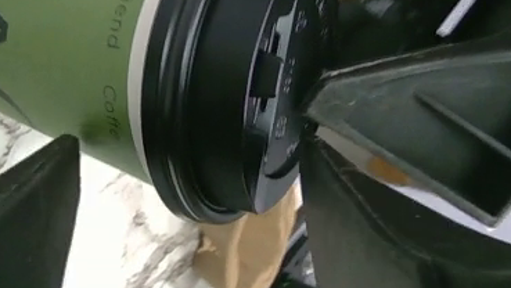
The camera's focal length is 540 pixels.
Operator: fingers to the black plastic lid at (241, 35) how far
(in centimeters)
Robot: around 4.5 centimeters
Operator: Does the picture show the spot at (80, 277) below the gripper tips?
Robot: yes
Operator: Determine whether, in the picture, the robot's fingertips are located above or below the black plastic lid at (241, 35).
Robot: below
